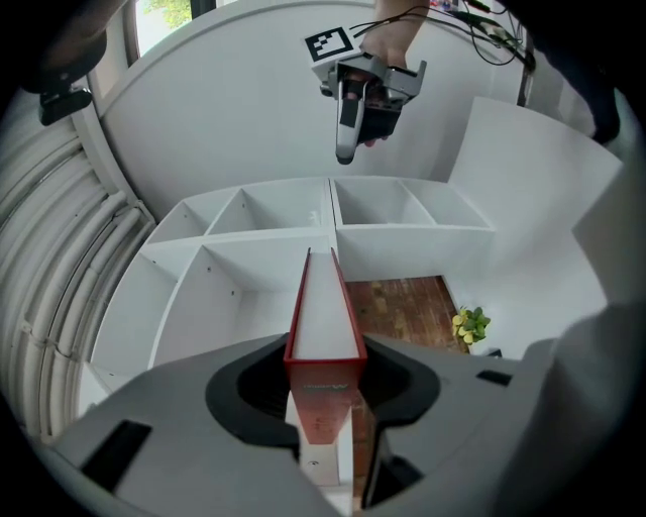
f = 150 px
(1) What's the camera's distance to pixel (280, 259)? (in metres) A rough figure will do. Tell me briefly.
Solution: Maybe 0.37 meters.
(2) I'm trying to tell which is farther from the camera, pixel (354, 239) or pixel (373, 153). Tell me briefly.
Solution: Pixel (373, 153).
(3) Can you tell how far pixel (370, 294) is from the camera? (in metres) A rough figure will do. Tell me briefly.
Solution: It's about 0.55 meters away.
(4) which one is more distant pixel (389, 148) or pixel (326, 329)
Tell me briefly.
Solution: Pixel (389, 148) is more distant.
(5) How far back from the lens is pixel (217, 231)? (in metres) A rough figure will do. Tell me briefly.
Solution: Approximately 0.37 meters.
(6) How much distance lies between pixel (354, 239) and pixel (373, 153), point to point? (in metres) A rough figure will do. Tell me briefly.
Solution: Approximately 0.59 meters.
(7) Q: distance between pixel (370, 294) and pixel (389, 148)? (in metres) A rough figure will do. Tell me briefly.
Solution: That's roughly 0.63 meters.
